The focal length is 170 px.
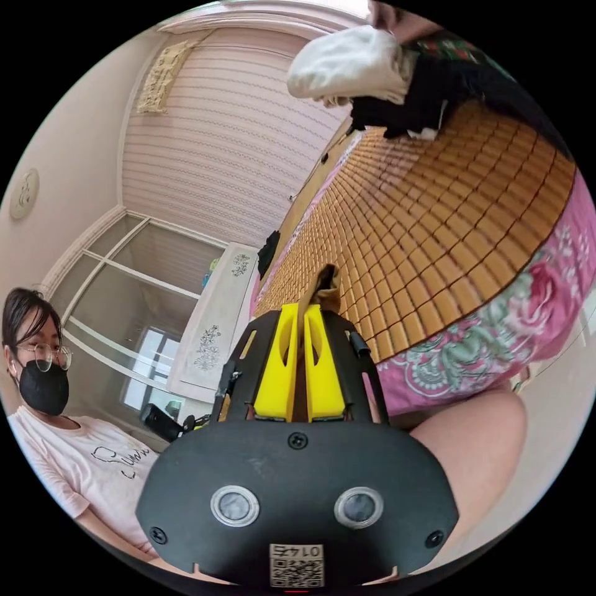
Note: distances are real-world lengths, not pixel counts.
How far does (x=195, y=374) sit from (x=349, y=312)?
1521 millimetres

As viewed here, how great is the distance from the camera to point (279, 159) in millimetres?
1513

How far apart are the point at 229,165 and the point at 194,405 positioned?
8.204ft

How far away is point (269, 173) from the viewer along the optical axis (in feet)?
5.347

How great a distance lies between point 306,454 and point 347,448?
1.3 centimetres

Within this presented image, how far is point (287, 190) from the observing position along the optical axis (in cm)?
180.2

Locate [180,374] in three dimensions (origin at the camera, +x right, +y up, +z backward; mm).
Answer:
(-1053, -616, -1255)

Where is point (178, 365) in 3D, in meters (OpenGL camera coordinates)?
(-1.089, -0.552, -1.279)

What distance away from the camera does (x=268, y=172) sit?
1.621 meters

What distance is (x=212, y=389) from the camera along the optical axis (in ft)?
4.273

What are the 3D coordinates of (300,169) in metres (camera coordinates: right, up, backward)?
(0.002, 1.503, -1.614)

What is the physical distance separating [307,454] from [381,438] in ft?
0.081

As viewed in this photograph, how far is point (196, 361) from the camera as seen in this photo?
136.8 cm

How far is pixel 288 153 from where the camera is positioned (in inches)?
57.52

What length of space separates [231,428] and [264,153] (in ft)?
7.231

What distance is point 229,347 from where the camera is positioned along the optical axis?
1551 mm

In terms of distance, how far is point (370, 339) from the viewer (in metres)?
0.294
